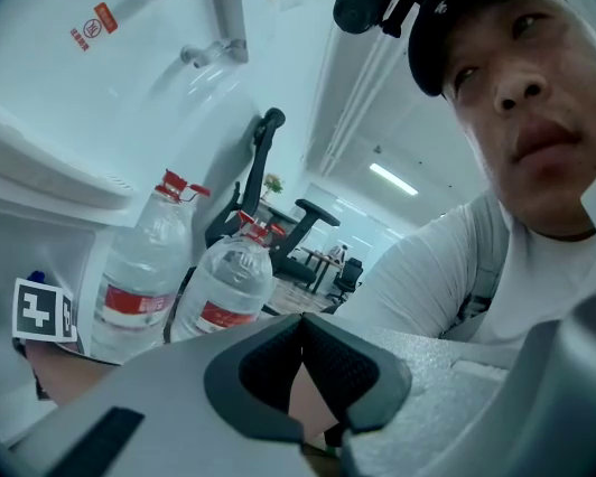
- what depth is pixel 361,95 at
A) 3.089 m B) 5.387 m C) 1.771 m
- C)
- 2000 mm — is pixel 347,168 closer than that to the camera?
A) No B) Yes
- A)
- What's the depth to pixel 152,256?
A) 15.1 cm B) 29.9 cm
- B)
